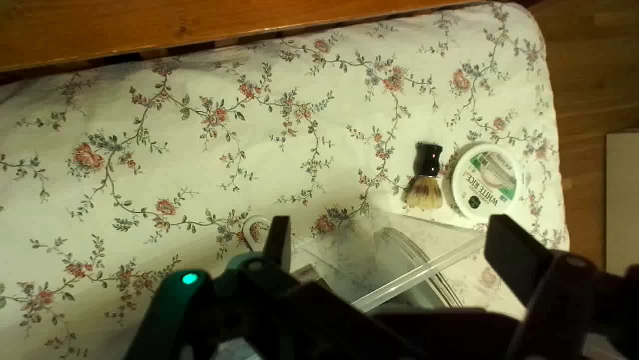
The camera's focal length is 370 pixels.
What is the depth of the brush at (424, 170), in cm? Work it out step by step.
Real span ≈ 10.5 cm
Edges: (424, 143), (424, 209)
Span in pixels = 209 - 143 = 66 px
Distance from the camera = focal length * real span / span in pixels = 370 * 10.5 / 66 = 58.9 cm
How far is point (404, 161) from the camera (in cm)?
59.5
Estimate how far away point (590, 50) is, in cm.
162.5
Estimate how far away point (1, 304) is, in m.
0.458
